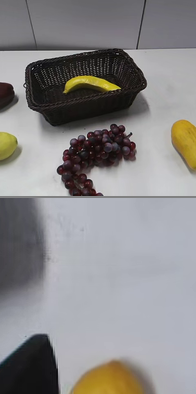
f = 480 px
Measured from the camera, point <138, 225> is 38 cm away.
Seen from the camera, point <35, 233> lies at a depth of 39 cm.
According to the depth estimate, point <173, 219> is 37 cm from the camera.
